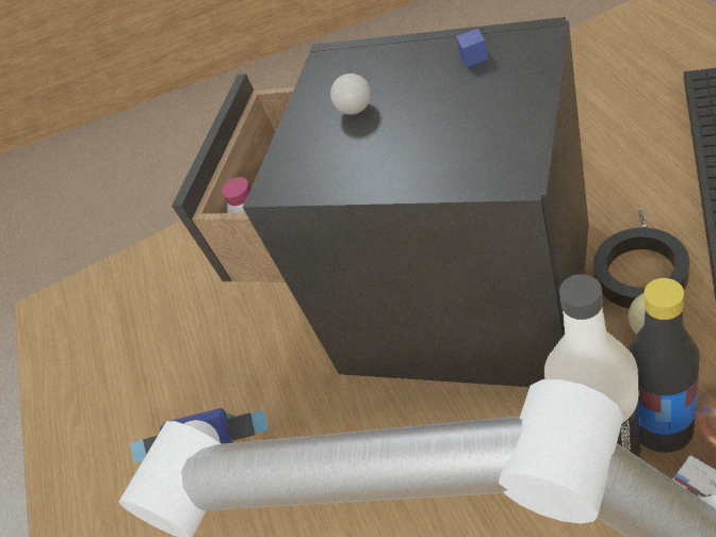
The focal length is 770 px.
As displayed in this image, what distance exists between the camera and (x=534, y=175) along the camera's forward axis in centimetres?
65.4

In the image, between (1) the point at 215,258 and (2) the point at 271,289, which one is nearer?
(1) the point at 215,258

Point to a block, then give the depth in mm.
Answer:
(472, 47), 757 mm

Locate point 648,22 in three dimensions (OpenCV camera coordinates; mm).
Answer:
(452, -383, 1212)

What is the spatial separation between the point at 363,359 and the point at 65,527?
41.7 cm

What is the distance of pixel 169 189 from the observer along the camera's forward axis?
273.0cm

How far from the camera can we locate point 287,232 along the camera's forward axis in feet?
2.46

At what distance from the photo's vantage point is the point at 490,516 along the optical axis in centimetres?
79.6

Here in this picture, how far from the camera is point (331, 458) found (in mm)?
576

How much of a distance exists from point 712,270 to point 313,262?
0.46 metres

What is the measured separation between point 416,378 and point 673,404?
0.999ft

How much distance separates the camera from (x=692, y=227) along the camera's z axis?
0.95 m

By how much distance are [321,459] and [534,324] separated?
29.6cm

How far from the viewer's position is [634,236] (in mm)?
935

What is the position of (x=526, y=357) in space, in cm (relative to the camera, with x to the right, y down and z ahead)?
(18.0, 9.5, 82.7)

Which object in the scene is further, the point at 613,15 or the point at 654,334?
the point at 613,15

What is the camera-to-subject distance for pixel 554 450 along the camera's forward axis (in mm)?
507

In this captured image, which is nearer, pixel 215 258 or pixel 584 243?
pixel 215 258

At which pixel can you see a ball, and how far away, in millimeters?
[351,94], 746 millimeters
